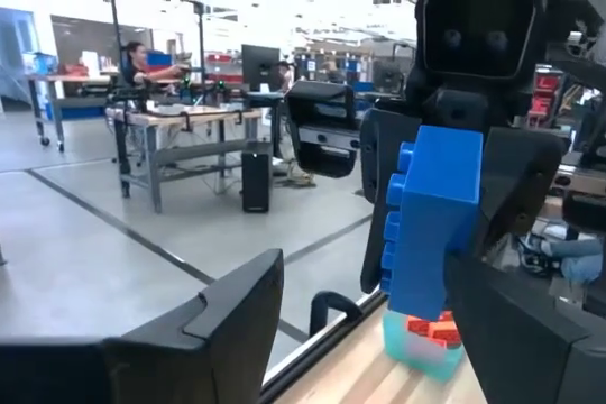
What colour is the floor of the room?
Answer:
The floor is light grey.
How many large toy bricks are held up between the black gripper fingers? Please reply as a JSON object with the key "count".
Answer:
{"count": 1}
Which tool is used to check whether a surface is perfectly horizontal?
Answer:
A spirit level
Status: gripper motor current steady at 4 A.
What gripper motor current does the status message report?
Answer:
The status message reports a gripper motor current of 4 A.
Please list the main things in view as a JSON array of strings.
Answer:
["toy brick", "gripper fingers", "container", "workbenches", "monitor", "person", "wooden tabletop"]
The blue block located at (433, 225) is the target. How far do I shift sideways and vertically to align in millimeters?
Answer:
Right 16 millimetres / up 16 millimetres.
